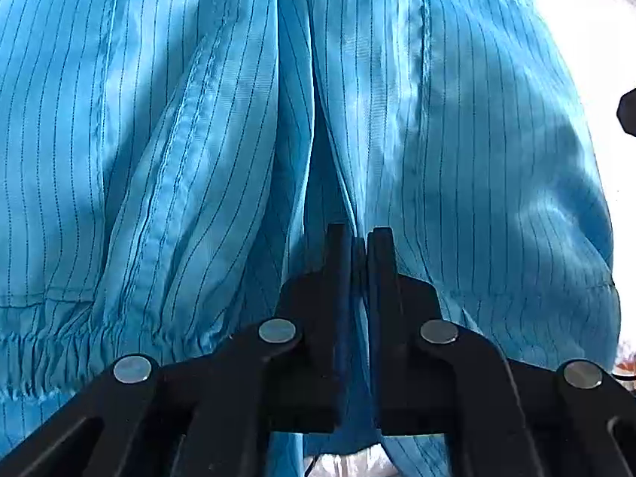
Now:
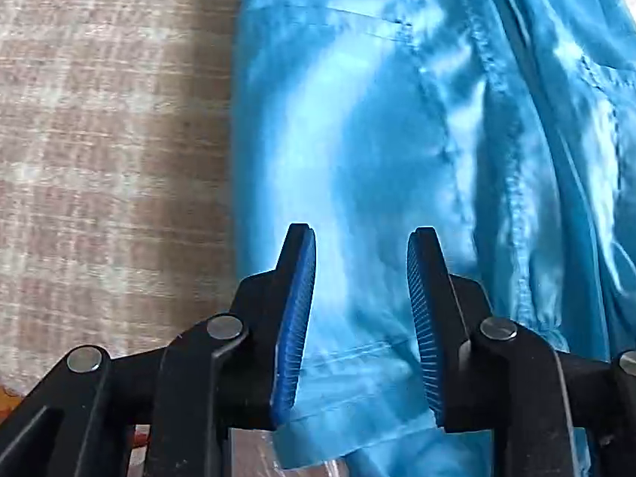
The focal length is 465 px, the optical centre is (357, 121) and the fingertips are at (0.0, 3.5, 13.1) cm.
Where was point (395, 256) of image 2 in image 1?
out of view
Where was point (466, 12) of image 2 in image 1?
out of view
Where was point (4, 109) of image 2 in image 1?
out of view
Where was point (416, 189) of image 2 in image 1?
[46, 86]
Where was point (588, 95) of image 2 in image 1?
out of view
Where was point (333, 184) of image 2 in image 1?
out of view
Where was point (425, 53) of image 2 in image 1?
out of view
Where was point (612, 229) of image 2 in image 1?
[387, 181]
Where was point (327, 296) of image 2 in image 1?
out of view
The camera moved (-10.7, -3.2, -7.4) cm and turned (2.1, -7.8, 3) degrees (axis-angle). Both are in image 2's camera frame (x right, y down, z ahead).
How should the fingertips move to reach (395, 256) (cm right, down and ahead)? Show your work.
Same point in image 1: out of view, so can't triangulate
Depth ≈ 18.8 cm
Right of the camera ≈ 1.6 cm
Down from the camera ≈ 5.6 cm
From the fingertips = (right, down, depth) - fingertips = (1.6, 5.6, 18.8) - (0.0, 3.5, 13.1) = (1.6, 2.1, 5.7) cm
Between the fingers? no
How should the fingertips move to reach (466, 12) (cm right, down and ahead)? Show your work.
Same point in image 1: out of view, so can't triangulate
Depth ≈ 28.2 cm
Right of the camera ≈ 6.9 cm
Down from the camera ≈ -6.9 cm
From the fingertips = (right, down, depth) - fingertips = (6.9, -6.9, 28.2) - (0.0, 3.5, 13.1) = (6.9, -10.4, 15.1) cm
Between the fingers? no
